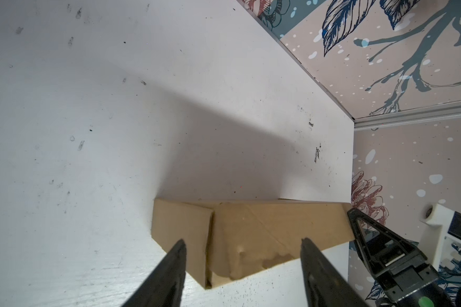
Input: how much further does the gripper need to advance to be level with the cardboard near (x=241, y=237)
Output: 0.034 m
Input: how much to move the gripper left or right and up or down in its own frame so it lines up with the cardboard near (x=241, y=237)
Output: left: 0.001 m; down: 0.038 m
